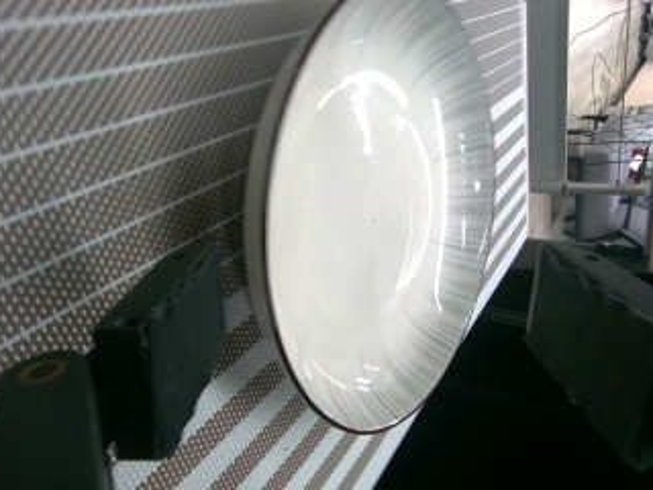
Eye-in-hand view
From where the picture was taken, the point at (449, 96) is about 23 centimetres away.
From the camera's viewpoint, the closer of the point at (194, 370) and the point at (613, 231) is the point at (194, 370).
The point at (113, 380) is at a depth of 7 centimetres.
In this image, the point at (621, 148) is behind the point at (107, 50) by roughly 222 centimetres.
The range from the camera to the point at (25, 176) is 10 centimetres.
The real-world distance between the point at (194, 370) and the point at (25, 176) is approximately 6 centimetres.
